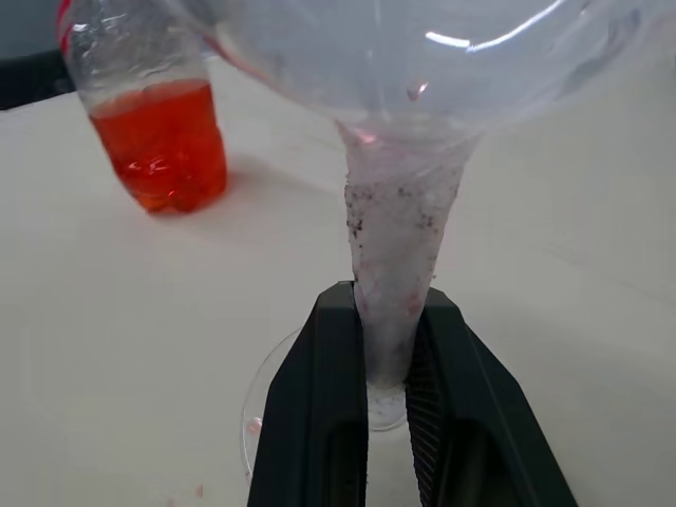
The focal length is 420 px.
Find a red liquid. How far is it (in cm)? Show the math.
Position in the image: (158, 131)
Endpoints: (147, 87), (174, 211)
Apparent size = sqrt((174 - 147)^2 + (211 - 87)^2) = 127 px
Real size: about 7.5 cm
Depth = focal length * real size / apparent size = 420 * 7.5 / 127 = 24.8 cm
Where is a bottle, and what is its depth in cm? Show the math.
Position in the image: (134, 62)
Endpoints: (91, 120), (207, 74)
Apparent size = sqrt((207 - 91)^2 + (120 - 74)^2) = 125 px
Real size: about 7.0 cm
Depth = focal length * real size / apparent size = 420 * 7.0 / 125 = 23.5 cm
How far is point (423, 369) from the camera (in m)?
0.073
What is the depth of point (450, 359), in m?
0.068
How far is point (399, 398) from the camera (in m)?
0.086
